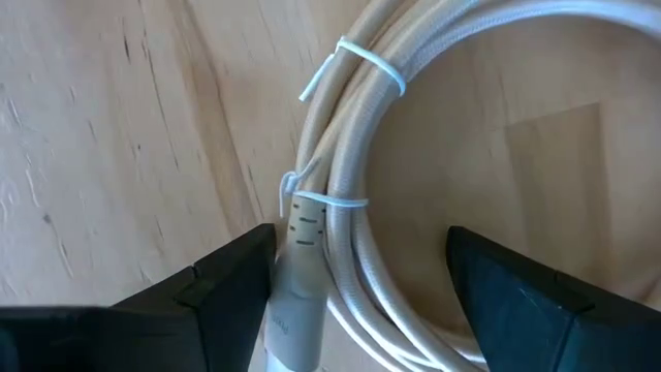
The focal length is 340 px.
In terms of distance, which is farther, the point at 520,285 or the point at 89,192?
the point at 89,192

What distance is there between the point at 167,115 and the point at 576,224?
0.122m

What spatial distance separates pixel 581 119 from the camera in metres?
0.094

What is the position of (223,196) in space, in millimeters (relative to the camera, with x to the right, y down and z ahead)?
(-32, 2, 97)

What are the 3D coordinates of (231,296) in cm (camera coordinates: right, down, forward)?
(-2.2, 2.3, 7.2)

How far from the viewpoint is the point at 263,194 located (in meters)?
0.097

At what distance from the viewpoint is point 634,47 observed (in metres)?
0.091

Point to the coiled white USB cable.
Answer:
[414,134]

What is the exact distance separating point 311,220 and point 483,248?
45mm

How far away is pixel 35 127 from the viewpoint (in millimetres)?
94

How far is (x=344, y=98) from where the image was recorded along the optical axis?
84 mm

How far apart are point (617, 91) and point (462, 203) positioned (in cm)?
5.3

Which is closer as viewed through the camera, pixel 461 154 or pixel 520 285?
pixel 520 285

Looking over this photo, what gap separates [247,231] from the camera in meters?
0.098

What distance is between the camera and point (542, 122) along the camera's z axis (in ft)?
0.307

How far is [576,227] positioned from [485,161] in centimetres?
3.4

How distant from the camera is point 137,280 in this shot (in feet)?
0.327
